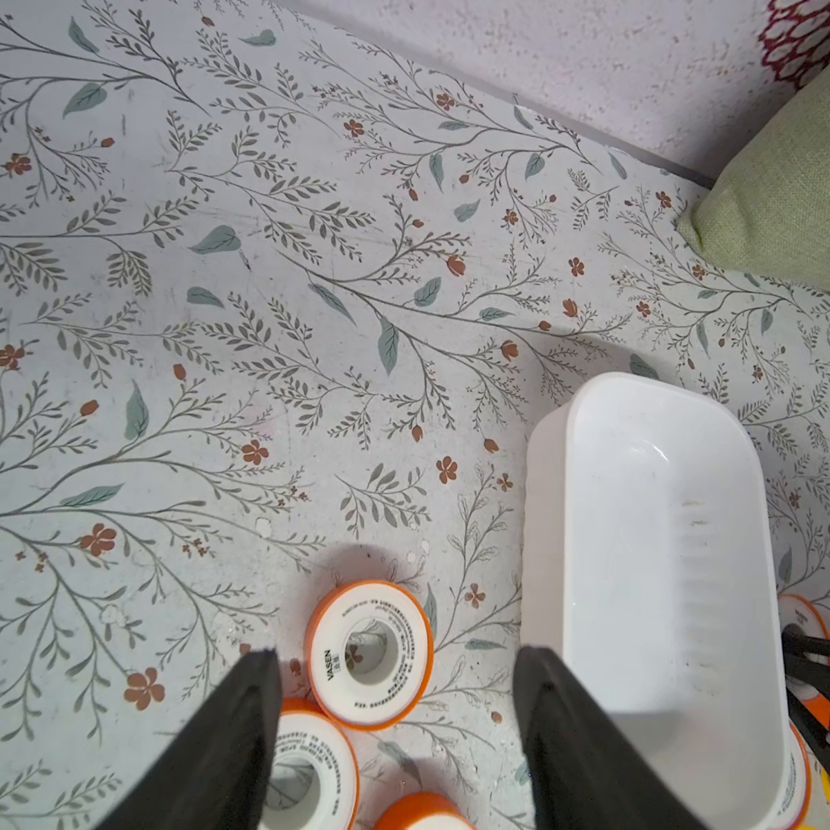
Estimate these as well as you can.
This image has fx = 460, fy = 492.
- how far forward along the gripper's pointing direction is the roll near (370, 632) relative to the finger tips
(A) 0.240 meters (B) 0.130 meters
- B
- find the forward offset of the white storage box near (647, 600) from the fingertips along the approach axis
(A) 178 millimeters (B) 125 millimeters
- A
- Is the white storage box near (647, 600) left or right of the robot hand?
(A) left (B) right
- B
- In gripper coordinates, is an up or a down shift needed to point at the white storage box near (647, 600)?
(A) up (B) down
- B
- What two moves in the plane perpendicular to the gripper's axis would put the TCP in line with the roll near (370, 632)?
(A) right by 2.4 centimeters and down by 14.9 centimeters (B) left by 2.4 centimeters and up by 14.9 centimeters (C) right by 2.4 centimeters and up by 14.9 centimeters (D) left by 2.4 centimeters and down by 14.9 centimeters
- D
